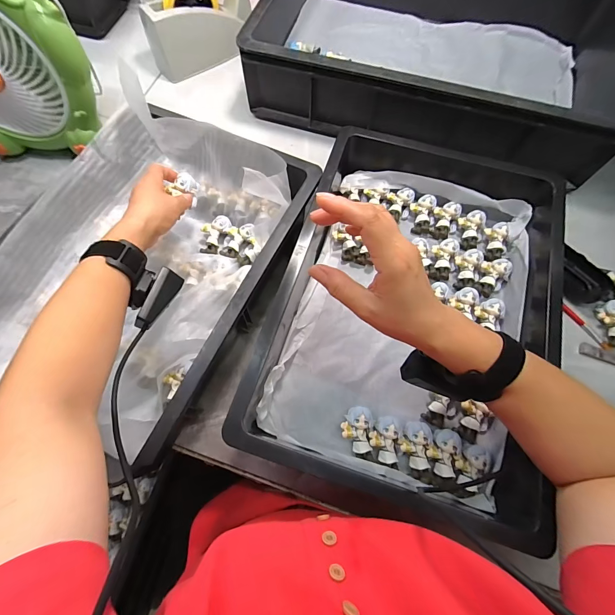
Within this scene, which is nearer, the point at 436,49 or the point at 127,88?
the point at 127,88

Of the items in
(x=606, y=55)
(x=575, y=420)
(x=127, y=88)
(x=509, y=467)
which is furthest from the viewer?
(x=606, y=55)

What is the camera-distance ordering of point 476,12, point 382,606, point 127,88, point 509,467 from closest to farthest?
1. point 382,606
2. point 509,467
3. point 127,88
4. point 476,12

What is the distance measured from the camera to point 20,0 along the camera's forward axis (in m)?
0.358

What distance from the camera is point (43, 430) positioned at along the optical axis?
201 mm

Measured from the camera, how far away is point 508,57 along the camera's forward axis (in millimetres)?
607

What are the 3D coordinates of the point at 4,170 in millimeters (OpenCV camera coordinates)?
(-496, -225, 522)

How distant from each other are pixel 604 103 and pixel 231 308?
63.3 cm

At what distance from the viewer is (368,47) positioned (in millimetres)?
618

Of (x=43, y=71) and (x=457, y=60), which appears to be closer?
(x=43, y=71)

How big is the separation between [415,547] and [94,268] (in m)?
0.351

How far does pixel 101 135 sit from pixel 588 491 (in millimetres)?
639

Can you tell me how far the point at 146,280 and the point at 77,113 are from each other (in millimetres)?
319

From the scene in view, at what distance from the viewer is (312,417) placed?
0.390 meters

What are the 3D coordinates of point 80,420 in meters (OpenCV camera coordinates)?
(-0.166, 0.083, 0.231)

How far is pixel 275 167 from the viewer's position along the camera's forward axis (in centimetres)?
42.4

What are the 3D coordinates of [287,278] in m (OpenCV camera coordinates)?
(-0.022, -0.033, 0.365)

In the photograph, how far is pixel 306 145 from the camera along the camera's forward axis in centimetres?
56.6

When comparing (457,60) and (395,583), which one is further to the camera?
(457,60)

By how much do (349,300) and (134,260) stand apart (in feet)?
0.709

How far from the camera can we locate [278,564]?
0.734ft

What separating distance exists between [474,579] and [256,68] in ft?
2.152

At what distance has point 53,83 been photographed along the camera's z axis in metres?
0.436
